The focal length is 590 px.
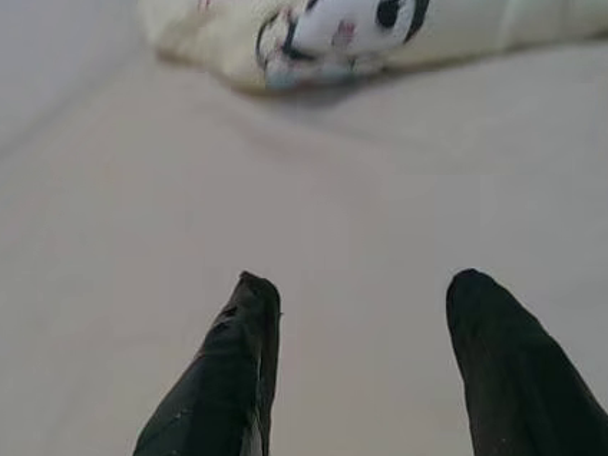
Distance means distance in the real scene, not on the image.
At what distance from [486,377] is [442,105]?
0.31 metres

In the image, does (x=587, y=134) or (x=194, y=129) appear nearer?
(x=587, y=134)

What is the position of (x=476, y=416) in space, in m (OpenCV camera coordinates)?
(0.027, 0.029, 0.089)

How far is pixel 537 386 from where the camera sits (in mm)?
72

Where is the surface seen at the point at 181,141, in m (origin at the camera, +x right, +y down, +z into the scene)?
(-0.109, -0.077, 0.524)

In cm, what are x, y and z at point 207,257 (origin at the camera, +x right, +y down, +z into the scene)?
(-6.4, 2.0, 38.6)

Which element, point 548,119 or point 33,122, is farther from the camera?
point 33,122

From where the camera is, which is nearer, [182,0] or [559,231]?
[559,231]

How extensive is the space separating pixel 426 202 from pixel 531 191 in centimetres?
5.5

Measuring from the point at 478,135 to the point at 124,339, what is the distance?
9.78 inches

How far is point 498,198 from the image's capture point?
0.990 feet

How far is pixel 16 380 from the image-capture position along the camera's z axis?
0.39 meters

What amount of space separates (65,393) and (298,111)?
25.9cm

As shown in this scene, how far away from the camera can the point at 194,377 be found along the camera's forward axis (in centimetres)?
7.4

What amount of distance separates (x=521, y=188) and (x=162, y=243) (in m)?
0.25

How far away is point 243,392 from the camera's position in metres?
0.07

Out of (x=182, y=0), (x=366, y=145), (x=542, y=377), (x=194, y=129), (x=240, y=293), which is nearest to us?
(x=542, y=377)

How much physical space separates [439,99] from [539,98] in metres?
0.06

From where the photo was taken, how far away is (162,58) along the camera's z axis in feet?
2.36

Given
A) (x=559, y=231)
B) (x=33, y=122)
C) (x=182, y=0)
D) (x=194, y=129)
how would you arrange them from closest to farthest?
(x=559, y=231)
(x=194, y=129)
(x=182, y=0)
(x=33, y=122)

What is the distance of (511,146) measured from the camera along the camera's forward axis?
0.32 m

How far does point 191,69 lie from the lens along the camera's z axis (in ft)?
2.10

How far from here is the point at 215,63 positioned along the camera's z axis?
549mm
